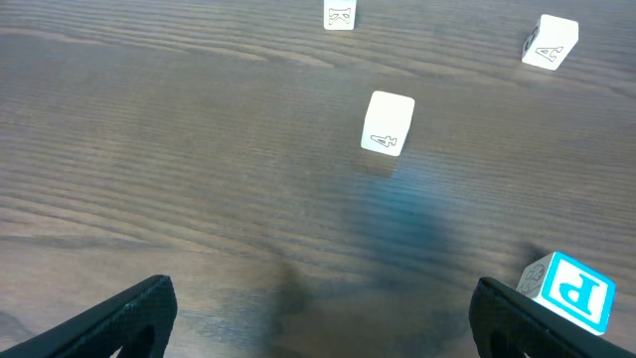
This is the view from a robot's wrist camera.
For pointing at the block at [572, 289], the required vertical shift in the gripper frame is down.
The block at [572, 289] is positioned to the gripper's right.
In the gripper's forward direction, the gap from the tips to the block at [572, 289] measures 46 mm.
